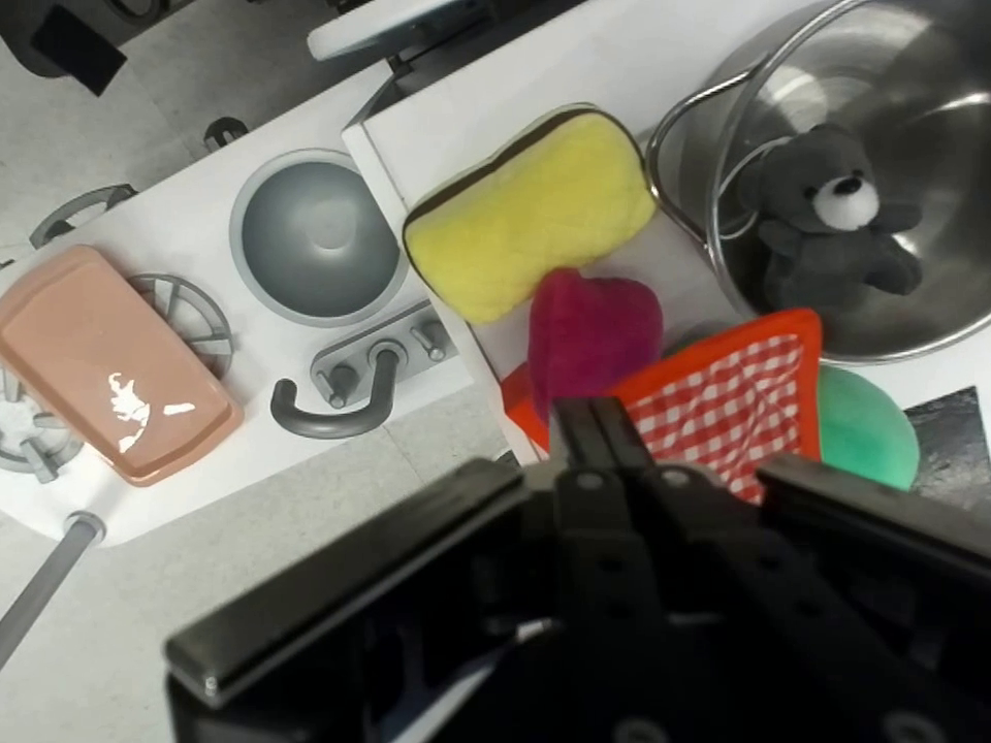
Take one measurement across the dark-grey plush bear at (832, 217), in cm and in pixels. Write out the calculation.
Real size: about 6.2 cm
Edges: (810, 131), (854, 297)
Size in pixels = sqrt((854 - 810)^2 + (297 - 131)^2) = 172 px
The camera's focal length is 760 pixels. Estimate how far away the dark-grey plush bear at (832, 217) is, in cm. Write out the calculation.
Depth = focal length * real size / size in pixels = 760 * 6.2 / 172 = 27.4 cm
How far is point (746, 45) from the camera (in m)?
0.267
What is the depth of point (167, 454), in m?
0.763
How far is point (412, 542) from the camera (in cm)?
10.4
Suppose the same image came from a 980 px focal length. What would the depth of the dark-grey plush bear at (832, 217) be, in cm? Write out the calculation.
Depth = focal length * real size / size in pixels = 980 * 6.2 / 172 = 35.3 cm
